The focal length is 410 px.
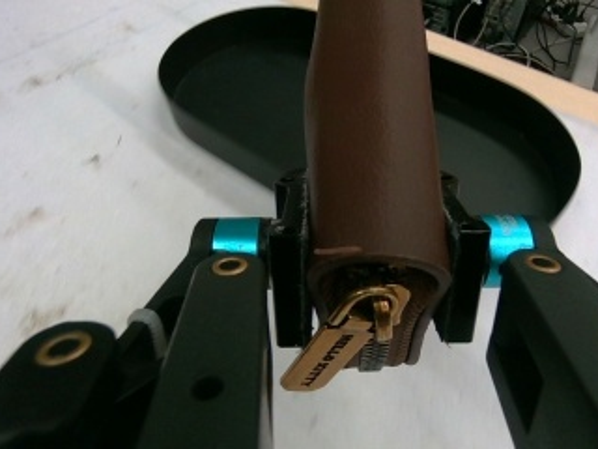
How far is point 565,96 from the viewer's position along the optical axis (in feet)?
1.06

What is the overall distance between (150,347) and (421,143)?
0.235ft

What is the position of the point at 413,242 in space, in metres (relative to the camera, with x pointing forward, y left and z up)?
(0.083, -0.024, -0.004)

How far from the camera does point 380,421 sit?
0.574ft

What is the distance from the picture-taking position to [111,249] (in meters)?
0.24

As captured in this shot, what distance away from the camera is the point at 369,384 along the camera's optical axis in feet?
0.61

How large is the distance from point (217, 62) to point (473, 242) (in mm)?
315

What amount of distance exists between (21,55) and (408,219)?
0.42m

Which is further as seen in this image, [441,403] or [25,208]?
[25,208]

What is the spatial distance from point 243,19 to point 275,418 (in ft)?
1.00

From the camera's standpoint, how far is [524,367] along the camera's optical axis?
69mm

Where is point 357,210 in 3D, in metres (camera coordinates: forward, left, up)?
(0.087, -0.013, 0.003)

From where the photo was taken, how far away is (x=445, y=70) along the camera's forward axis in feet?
0.94

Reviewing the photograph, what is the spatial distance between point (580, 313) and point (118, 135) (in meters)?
0.31

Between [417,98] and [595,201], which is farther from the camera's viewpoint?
[595,201]

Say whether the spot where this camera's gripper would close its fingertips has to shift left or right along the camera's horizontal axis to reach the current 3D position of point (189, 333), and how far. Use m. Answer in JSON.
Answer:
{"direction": "left", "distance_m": 0.033}

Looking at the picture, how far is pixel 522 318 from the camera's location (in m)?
0.07

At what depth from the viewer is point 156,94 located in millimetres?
328

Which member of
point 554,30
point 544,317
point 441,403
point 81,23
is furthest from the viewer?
point 554,30

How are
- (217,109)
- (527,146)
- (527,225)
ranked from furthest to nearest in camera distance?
(217,109) → (527,146) → (527,225)

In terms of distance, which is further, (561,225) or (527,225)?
(561,225)

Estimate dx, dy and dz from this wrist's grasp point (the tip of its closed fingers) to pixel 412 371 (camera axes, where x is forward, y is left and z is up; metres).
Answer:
(0.075, -0.036, -0.062)

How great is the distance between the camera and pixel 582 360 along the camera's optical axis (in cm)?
5.2

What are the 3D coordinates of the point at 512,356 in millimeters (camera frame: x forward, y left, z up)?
(73, -40, -25)

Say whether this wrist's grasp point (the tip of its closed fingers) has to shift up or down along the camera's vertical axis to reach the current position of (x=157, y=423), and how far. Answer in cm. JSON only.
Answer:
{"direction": "down", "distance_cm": 1.6}

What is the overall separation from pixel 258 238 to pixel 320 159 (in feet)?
0.08

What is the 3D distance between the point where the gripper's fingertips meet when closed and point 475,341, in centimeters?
11.8
